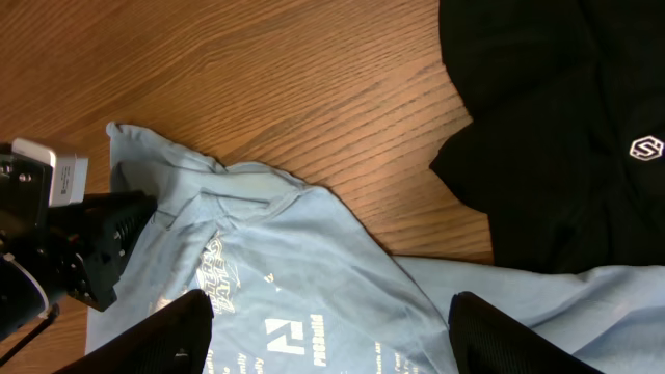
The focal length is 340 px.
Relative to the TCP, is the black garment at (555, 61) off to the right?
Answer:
yes
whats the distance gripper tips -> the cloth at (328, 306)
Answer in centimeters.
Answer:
Roughly 25.6 centimeters.
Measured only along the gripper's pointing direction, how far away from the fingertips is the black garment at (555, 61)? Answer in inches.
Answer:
7.1 inches from the fingertips.
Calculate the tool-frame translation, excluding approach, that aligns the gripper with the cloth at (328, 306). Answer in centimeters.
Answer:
It's 0.2 centimeters left and 17.8 centimeters down in the gripper's frame.
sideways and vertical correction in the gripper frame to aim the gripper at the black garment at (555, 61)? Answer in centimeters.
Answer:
It's 15.8 centimeters right and 5.3 centimeters up.
